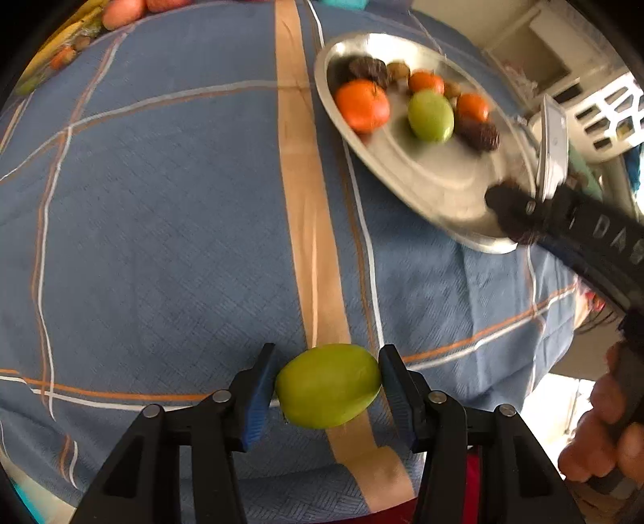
Question: the camera and the green fruit near <328, 385> more than 46 millimetres apart?
Answer: Yes

Question: Tell me the distance from the viewpoint to point <479, 323>. (Unit: mm) Number only.
Answer: 166

Question: which is deeper point <201, 252> or point <244, 386>
Answer: point <201, 252>

Question: In this picture, how far from the camera is point <257, 314>, in mm? Number only.
Answer: 128

Question: What's the depth to point <338, 290>, in mm? Number only.
Answer: 140

